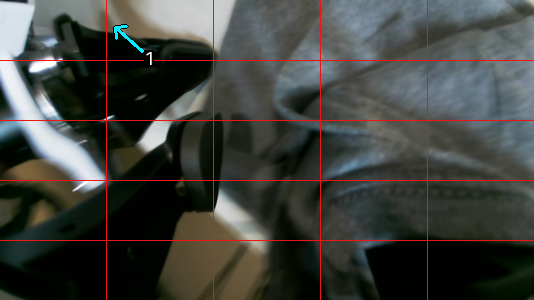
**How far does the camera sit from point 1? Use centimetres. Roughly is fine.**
25 cm.

